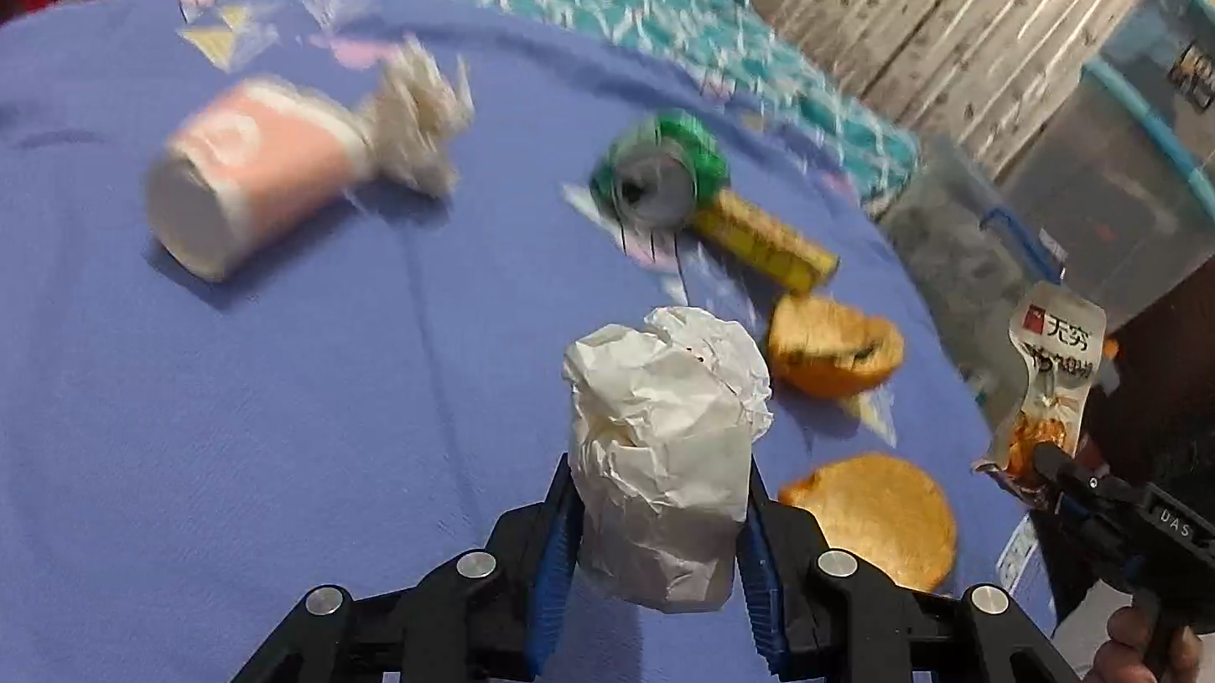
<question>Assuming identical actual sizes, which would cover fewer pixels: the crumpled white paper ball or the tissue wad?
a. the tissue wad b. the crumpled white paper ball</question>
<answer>a. the tissue wad</answer>
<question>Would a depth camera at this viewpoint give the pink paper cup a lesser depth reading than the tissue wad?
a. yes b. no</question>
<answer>a. yes</answer>
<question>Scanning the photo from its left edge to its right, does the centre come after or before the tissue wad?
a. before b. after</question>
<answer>b. after</answer>
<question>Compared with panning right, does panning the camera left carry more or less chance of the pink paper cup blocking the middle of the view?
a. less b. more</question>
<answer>b. more</answer>
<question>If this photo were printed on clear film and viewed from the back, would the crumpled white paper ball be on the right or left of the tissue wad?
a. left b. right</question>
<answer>a. left</answer>
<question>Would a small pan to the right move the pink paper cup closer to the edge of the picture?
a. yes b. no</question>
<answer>a. yes</answer>
